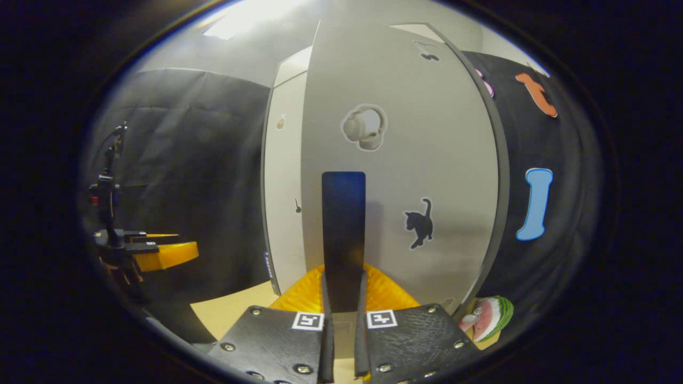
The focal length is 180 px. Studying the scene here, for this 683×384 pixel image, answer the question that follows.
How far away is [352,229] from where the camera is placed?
0.374ft

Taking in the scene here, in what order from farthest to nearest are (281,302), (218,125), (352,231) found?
(218,125)
(352,231)
(281,302)

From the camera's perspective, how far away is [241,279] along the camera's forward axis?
20.64 inches

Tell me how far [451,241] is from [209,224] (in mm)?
685

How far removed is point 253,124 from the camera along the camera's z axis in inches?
20.05

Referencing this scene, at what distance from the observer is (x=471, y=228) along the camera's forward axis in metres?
0.132

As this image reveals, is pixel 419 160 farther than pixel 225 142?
No

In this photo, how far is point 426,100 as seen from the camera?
12.4cm

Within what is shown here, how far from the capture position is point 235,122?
0.476 metres

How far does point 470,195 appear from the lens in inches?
5.10

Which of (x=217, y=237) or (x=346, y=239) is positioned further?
(x=217, y=237)

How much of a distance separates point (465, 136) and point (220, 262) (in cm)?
77.5

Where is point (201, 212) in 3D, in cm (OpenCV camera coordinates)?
(-51.5, 6.4, 47.1)

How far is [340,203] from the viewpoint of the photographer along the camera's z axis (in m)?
0.112

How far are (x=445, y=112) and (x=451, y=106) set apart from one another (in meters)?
0.012

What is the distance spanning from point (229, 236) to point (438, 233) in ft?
2.073

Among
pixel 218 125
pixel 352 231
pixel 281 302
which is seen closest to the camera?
pixel 281 302

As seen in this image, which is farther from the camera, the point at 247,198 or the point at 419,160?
the point at 247,198

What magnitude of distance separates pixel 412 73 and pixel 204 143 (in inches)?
26.54

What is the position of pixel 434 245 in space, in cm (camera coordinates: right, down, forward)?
(8.7, 5.3, 14.0)

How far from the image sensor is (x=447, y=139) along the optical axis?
12.7 cm

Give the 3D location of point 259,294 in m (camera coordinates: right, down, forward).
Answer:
(-0.291, 0.385, 0.455)

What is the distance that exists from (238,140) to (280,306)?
61.4cm
